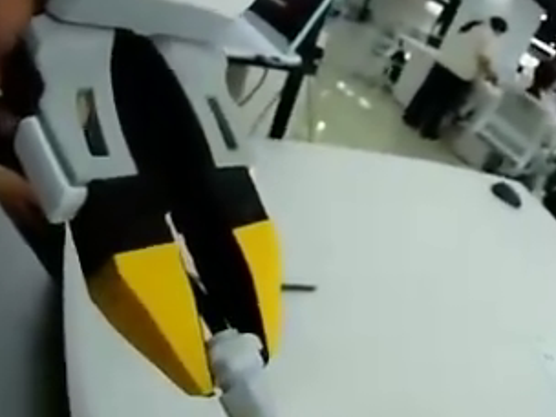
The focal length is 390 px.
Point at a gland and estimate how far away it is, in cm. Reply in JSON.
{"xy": [236, 374], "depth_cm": 10.8}
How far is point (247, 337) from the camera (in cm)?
11.5
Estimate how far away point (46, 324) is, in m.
0.311
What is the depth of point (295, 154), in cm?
64.2
